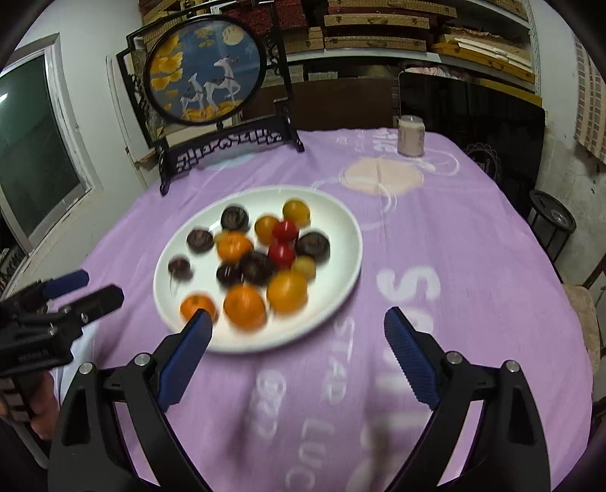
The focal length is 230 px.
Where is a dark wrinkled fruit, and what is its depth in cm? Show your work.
Location: (256, 267)
Opposite edges: (246, 280), (266, 254)
Apparent size = √((266 - 246)² + (280 - 254)²) = 33 px
Real size ≈ 3.4 cm
Distance from the camera = focal length × real size / apparent size = 230 × 3.4 / 33 = 23.7 cm
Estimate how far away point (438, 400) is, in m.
0.05
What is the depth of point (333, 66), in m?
0.95
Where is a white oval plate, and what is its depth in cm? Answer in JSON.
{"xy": [341, 235], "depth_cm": 27.4}
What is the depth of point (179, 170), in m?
0.56
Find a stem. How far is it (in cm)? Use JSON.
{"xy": [172, 282], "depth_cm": 25.9}
